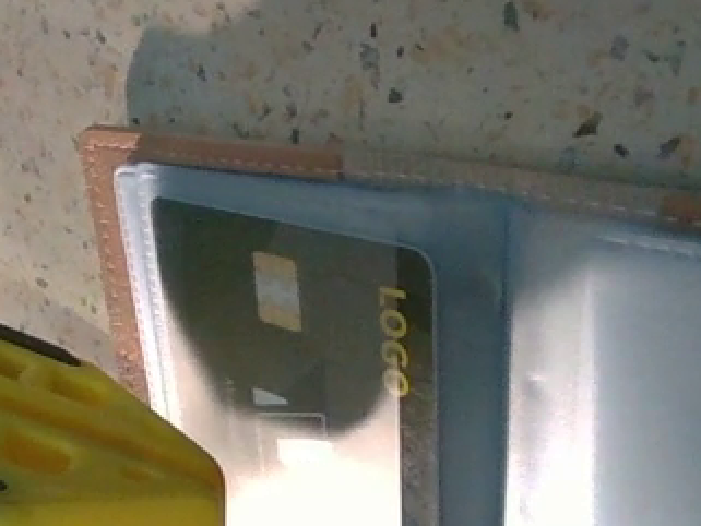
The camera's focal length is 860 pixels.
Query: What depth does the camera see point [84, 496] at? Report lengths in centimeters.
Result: Its depth is about 10.2 centimeters.
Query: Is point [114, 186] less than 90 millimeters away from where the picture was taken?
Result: No.
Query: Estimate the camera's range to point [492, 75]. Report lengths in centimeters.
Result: That's 10.4 centimeters.
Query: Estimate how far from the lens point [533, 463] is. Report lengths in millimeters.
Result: Close to 115 millimeters.
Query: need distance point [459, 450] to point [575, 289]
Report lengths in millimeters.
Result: ~32 millimeters
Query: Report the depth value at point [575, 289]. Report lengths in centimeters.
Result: Roughly 10.5 centimeters from the viewpoint.
